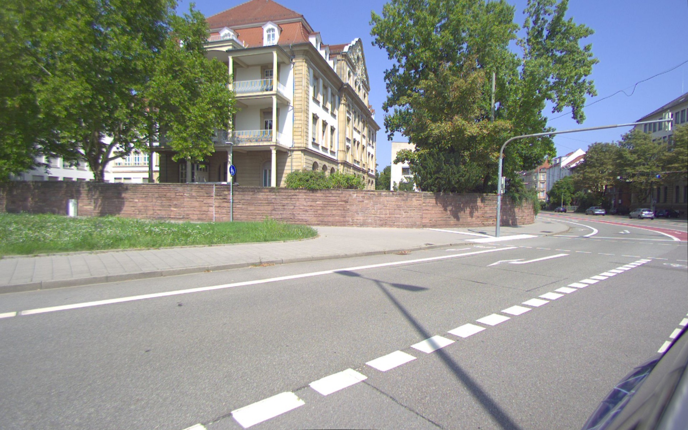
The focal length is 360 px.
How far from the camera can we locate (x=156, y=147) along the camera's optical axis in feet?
112

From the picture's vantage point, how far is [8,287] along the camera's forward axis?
20.2ft

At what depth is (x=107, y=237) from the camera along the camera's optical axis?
9.86m

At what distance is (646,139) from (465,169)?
6118 centimetres

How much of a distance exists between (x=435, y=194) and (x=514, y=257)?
12448mm

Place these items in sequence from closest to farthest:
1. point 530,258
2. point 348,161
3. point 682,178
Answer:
1. point 530,258
2. point 348,161
3. point 682,178

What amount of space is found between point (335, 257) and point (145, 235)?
567 centimetres

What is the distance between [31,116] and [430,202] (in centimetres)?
2623

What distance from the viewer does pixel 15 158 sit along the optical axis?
27473 millimetres

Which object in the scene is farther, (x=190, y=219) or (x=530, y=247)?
(x=190, y=219)

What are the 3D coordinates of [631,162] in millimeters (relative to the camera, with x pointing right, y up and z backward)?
(52540, 8321, -63932)

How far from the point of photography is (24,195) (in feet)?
85.8

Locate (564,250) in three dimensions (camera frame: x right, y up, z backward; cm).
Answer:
(820, -139, -1295)

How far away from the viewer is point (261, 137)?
33.1 metres

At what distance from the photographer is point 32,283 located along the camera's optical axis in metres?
6.35

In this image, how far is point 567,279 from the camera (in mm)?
7440

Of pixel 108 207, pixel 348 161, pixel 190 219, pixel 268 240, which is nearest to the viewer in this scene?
pixel 268 240

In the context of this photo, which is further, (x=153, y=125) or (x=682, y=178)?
(x=682, y=178)

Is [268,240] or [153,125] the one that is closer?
[268,240]

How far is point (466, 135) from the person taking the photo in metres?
21.6

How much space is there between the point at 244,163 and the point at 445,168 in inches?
811

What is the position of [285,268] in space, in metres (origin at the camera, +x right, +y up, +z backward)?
(-1.31, -1.35, -8.62)

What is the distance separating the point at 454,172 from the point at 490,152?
2994mm
